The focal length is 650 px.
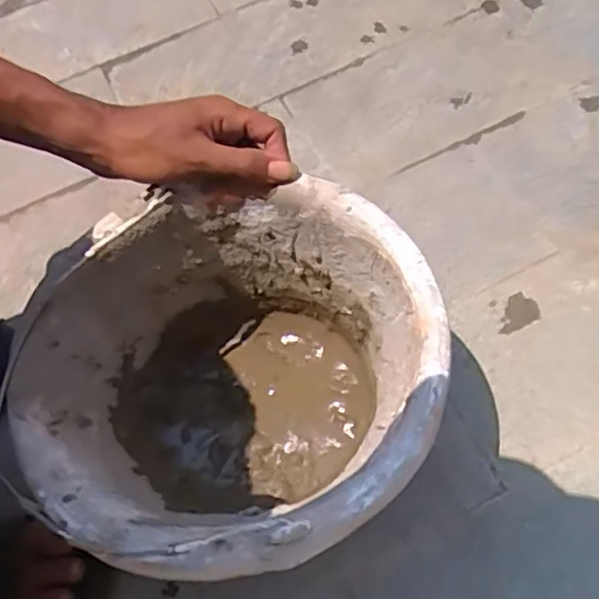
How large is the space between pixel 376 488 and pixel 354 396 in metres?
0.171

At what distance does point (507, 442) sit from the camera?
0.500 meters

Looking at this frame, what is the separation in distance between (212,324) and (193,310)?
27mm

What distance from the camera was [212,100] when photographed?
434 millimetres

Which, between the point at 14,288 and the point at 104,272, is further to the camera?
the point at 14,288

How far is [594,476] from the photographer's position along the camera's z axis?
18.93 inches

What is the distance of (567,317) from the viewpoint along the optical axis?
1.781 feet

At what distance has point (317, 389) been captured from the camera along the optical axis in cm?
51.9

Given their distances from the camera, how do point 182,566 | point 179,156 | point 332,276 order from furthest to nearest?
point 332,276
point 179,156
point 182,566

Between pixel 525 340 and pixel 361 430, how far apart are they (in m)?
0.165

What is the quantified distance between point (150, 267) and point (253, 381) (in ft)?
0.434

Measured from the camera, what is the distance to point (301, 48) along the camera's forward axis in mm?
760

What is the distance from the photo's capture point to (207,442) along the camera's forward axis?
1.622 feet

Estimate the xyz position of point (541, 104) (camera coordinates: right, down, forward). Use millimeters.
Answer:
(251, -202, 659)

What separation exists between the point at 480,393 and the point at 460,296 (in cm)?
9.1

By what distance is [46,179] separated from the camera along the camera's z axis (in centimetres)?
70.4

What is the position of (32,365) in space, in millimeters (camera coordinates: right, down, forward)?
(-163, 40, 404)

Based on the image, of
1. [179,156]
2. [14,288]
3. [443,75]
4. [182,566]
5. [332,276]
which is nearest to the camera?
[182,566]

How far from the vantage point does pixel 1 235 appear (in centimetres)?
66.9

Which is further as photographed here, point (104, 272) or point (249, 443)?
point (249, 443)

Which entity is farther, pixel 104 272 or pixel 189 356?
pixel 189 356

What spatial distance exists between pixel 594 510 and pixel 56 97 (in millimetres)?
469

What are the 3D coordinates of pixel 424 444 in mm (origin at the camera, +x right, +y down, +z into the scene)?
(68, 79, 346)
